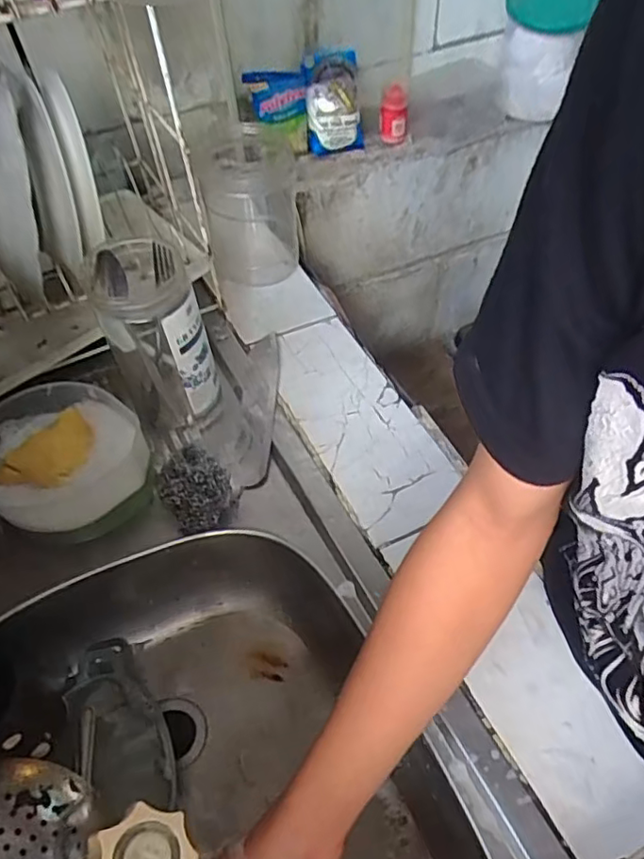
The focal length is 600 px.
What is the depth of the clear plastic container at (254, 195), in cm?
72.7
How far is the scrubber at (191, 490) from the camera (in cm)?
57.2
